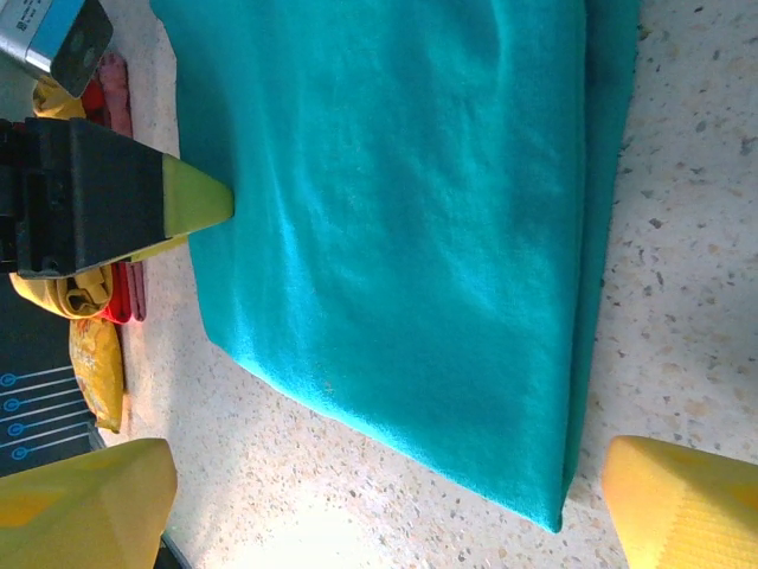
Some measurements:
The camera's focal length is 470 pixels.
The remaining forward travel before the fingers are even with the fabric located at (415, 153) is 8.3cm.
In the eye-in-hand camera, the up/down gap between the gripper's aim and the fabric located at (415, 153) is 4.6cm up.
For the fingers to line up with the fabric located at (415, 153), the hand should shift 0.9cm to the right.
